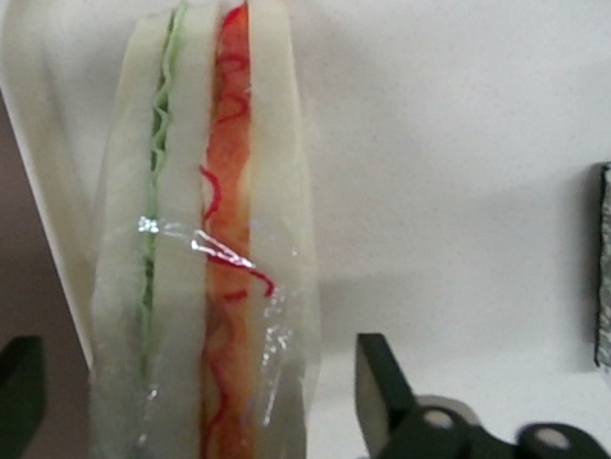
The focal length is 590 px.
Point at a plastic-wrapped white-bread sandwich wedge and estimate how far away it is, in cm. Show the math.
Pixel: (204, 299)
Endpoints: (97, 250), (313, 252)
Size in the image = √((313 − 97)² + (252 − 250)²) = 216 px
True size ≈ 5.1 cm
Distance = focal length × true size ÷ size in the image = 590 × 5.1 ÷ 216 = 13.9 cm
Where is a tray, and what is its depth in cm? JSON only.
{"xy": [517, 23], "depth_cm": 17.4}
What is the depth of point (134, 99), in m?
0.16
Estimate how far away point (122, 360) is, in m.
0.13
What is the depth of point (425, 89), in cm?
18.3
